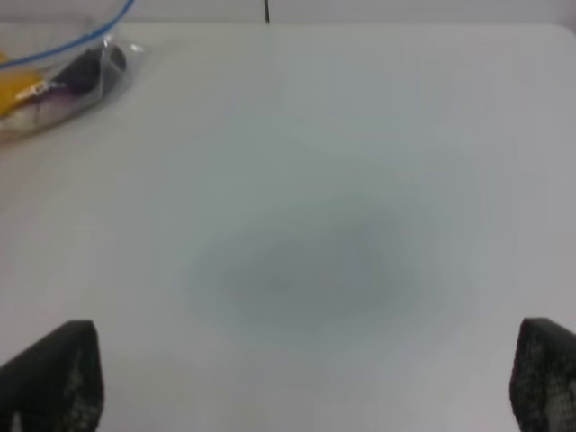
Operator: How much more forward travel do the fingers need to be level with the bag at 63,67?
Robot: approximately 39.5 centimeters
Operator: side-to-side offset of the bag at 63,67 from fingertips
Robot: left: 19.8 centimeters
